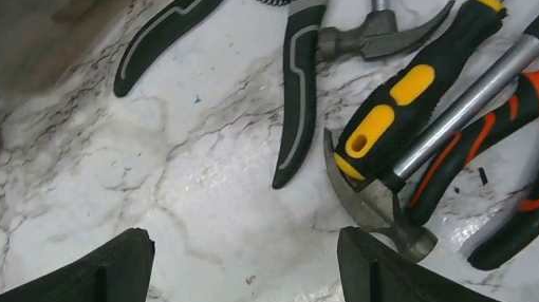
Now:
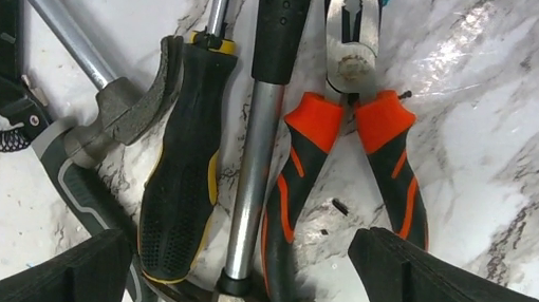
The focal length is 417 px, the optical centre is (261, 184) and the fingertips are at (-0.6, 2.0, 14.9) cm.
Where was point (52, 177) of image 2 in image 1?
[288, 34]
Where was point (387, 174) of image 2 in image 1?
out of view
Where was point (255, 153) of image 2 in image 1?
[480, 92]
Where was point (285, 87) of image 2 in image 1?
out of view
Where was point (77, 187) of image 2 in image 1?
[302, 50]
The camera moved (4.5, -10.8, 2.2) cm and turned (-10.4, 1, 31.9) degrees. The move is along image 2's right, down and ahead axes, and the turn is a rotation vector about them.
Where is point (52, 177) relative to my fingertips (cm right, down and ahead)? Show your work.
In image 1: (288, 34)
Lens distortion: small
With the camera's turn undone = (288, 34) rotated by (10.4, -1, -31.9) degrees = (171, -43)
Disparity in y = -43 - 177 = -220 px
Pixels from centre = -43 - 184 = -227 px
Depth = (focal length × move down - pixels from centre × move ahead) / disparity = (417 × (-10.8) - (-227) × 2.2) / (-220) = (-4503.6 - (-499.4)) / (-220) = -4004.2 / (-220) = 18.2 cm
Right of the camera = (x - centre x) × depth / focal length = (52 - 261) × 18.2 / 417 = -9.1 cm
Down from the camera = (y - centre y) × depth / focal length = (177 - 184) × 18.2 / 417 = -0.3 cm
Offset = (right, down, depth) - fingertips = (-9.1, -0.3, 18.2) - (-0.6, 2.0, 14.9) = (-8.5, -2.3, 3.3) cm
Would the fingertips close on that exact spot? no
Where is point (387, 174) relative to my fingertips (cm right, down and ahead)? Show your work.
In image 1: out of view, so can't triangulate
Depth ≈ 15.5 cm
Right of the camera = (x - centre x) × depth / focal length = (387 - 261) × 15.5 / 417 = 4.7 cm
Down from the camera = (y - centre y) × depth / focal length = (174 - 184) × 15.5 / 417 = -0.4 cm
Offset = (right, down, depth) - fingertips = (4.7, -0.4, 15.5) - (-0.6, 2.0, 14.9) = (5.3, -2.4, 0.6) cm
Would the fingertips close on that exact spot? no
